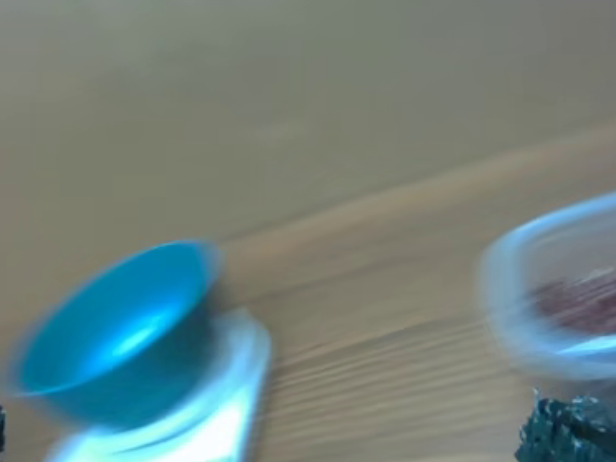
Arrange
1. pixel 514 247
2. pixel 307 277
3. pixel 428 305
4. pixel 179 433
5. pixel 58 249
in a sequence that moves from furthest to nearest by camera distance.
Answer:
1. pixel 58 249
2. pixel 307 277
3. pixel 428 305
4. pixel 179 433
5. pixel 514 247

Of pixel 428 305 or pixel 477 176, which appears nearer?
pixel 428 305

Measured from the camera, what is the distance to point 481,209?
0.505m

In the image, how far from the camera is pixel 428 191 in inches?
22.93

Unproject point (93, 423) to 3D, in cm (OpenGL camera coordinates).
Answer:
(-14.2, -12.8, -34.6)

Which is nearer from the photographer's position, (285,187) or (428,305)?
(428,305)

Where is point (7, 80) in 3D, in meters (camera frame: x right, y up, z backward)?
(-0.374, 0.188, -0.638)

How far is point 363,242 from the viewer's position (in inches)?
21.34

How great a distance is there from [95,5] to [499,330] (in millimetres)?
528

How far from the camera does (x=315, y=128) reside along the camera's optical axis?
2.004 ft

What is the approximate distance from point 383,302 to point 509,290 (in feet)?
0.550

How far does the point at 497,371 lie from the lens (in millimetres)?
337

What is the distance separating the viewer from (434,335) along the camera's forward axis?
15.26 inches

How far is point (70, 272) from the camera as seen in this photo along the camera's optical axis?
0.771 meters

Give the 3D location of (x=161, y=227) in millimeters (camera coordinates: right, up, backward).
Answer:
(-196, 4, -706)

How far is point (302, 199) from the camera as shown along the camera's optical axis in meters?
0.655

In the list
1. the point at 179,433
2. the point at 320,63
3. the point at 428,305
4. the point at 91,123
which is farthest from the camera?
the point at 91,123

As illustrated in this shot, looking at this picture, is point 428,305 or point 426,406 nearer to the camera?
point 426,406

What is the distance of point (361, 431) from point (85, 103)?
1.684 ft

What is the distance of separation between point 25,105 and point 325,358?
50.9cm

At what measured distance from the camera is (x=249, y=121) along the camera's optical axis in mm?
619

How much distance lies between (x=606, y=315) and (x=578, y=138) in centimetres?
31.1

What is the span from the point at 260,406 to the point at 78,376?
0.504ft
